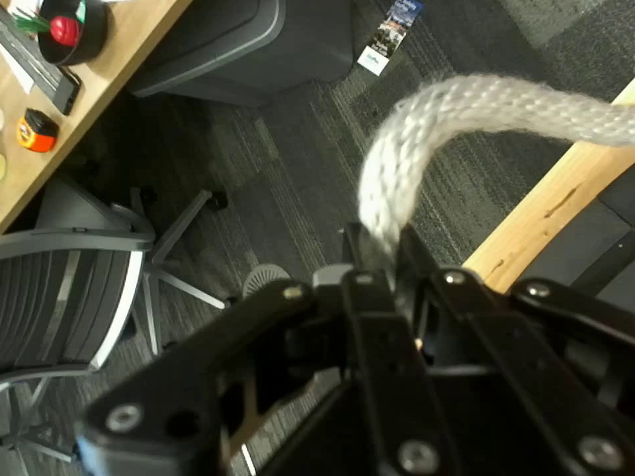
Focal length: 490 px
Query: From the camera, how far is pixel [90, 112] (inches)? Round it.
Result: 45 inches
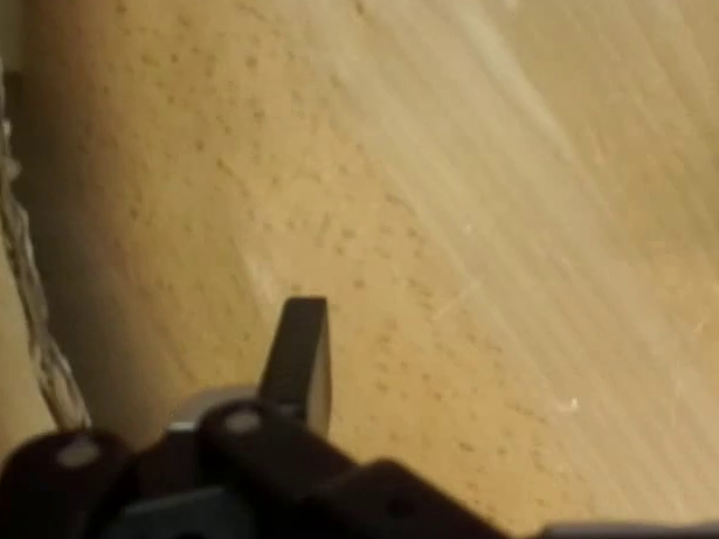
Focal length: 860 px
Query: From the camera, how far is pixel [706, 149] (inches)? Round it.
Result: 8 inches
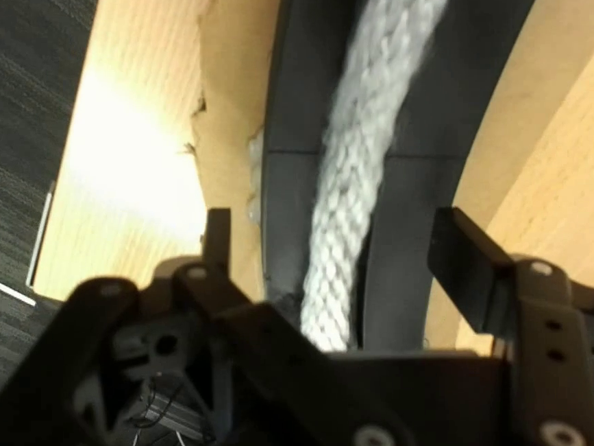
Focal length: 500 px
Query: From the camera, how far is pixel [276, 81] (inches)? Round it.
Result: 6 inches
